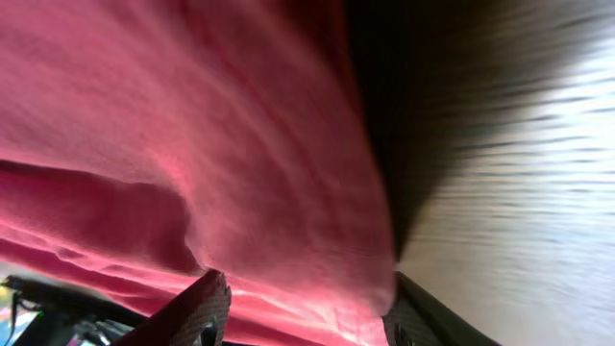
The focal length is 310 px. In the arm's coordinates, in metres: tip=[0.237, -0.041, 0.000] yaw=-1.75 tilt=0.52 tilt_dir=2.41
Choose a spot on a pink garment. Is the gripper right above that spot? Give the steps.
Pink garment: at (186, 163)
Spot straight below the gripper: (304, 286)
Error right in the picture ≈ -0.034 m
Error up in the picture ≈ 0.036 m
Picture right, in the arm's axes = (cos(yaw), sin(yaw)) = (cos(-1.75), sin(-1.75)) = (-0.178, -0.984)
Picture up, in the arm's axes = (-sin(yaw), cos(yaw)) = (0.984, -0.178)
Move = error right × picture right + error up × picture up = -0.034 × (-0.178, -0.984) + 0.036 × (0.984, -0.178) = (0.041, 0.027) m
Goal = tip + move = (0.237, -0.041) + (0.041, 0.027) = (0.278, -0.014) m
Length of the move = √(0.041² + 0.027²) = 0.049 m
Lined up (within 0.02 m)? 0.049 ≥ 0.02, so no
